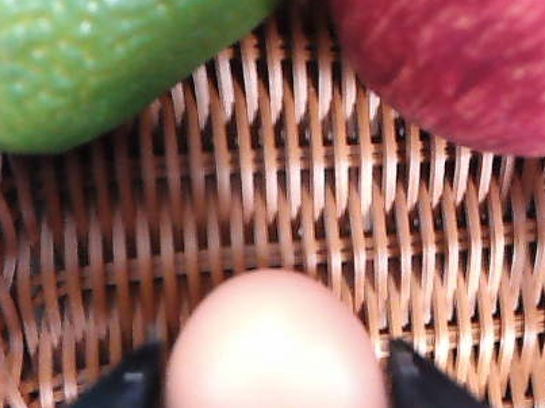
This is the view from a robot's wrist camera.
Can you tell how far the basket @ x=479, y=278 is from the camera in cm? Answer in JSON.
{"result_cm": 14.0}
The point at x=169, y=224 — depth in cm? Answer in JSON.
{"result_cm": 13.5}
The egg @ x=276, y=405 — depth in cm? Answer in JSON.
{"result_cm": 9.5}
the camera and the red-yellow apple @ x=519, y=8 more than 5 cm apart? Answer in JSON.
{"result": true}
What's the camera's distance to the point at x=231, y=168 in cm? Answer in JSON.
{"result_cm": 13.4}
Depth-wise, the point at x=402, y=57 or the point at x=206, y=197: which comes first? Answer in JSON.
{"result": "point at x=402, y=57"}
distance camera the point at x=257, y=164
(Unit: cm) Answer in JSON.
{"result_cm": 13.5}
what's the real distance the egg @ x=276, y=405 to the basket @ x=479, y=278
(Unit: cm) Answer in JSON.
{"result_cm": 6.6}
